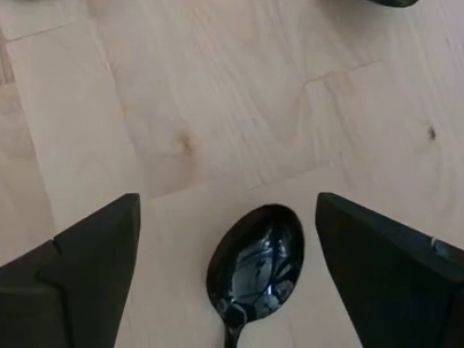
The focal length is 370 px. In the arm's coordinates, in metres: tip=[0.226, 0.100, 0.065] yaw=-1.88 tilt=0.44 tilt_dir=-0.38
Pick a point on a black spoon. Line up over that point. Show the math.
Black spoon: at (257, 262)
Where the gripper would land: (208, 192)
Offset right in the image ≈ 0.020 m
Offset up in the image ≈ -0.028 m
Image right, in the arm's axes = (cos(yaw), sin(yaw)) = (cos(-1.88), sin(-1.88)) = (-0.304, -0.953)
Image up, in the arm's axes = (-sin(yaw), cos(yaw)) = (0.953, -0.304)
Move = offset right × image right + offset up × image up = 0.020 × (-0.304, -0.953) + (-0.028) × (0.953, -0.304) = (-0.033, -0.011) m
Goal = tip + move = (0.226, 0.100) + (-0.033, -0.011) = (0.193, 0.089) m
Distance to move = √((-0.033)² + (-0.011)²) = 0.035 m
Lined up before the move (within 0.02 m)? 0.035 ≥ 0.02, so no
